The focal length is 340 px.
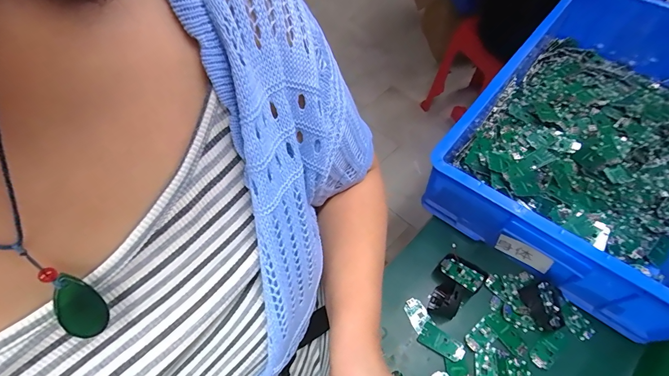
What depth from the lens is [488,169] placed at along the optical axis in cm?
54.2

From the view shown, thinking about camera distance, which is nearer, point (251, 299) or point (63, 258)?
point (63, 258)

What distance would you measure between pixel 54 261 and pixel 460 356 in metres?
0.51

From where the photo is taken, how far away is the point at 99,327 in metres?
0.15

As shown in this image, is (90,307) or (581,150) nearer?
(90,307)

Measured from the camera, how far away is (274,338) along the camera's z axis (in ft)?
0.69

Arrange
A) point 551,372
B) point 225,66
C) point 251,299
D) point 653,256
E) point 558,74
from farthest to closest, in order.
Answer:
point 558,74, point 653,256, point 551,372, point 251,299, point 225,66

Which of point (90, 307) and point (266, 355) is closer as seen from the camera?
point (90, 307)

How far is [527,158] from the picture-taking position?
1.963 ft

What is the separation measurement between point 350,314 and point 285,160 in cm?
12.8

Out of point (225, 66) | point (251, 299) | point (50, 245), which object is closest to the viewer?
point (50, 245)

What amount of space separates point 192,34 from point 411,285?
501 mm

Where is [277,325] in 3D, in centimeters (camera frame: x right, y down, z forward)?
(-3.5, 8.5, 20.8)

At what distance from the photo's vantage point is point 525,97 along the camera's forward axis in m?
0.70

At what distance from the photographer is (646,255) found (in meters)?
0.55

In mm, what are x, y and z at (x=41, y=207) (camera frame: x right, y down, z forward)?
(-110, 7, 126)

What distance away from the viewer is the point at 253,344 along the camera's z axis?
0.697 feet

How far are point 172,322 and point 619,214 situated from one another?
0.70 m

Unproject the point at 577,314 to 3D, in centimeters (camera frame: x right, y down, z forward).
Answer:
(37.5, 19.6, 51.8)

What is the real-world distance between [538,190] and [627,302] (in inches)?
7.29

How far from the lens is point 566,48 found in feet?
2.51

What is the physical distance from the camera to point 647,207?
579 millimetres
